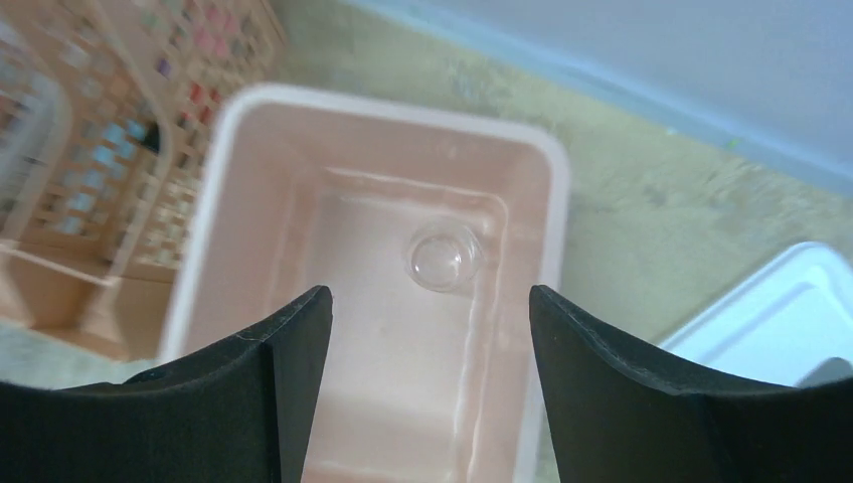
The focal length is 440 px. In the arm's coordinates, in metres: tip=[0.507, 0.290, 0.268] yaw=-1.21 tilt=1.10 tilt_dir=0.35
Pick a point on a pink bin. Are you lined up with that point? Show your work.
Pink bin: pixel (339, 170)
Where the gripper would land if it went straight down: (426, 322)
Gap right in the picture ≈ -0.077 m
Gap up in the picture ≈ 0.132 m
Picture right, in the arm's axes = (cos(yaw), sin(yaw)) = (cos(-1.21), sin(-1.21)) = (0.353, -0.936)
Picture up, in the arm's axes = (-sin(yaw), cos(yaw)) = (0.936, 0.353)
Move = gap right × picture right + gap up × picture up = -0.077 × (0.353, -0.936) + 0.132 × (0.936, 0.353) = (0.096, 0.119) m
New position = tip + move = (0.507, 0.290) + (0.096, 0.119) = (0.603, 0.409) m
Length of the move = √(0.096² + 0.119²) = 0.153 m
Lined up (within 0.02 m)? 0.153 ≥ 0.02, so no
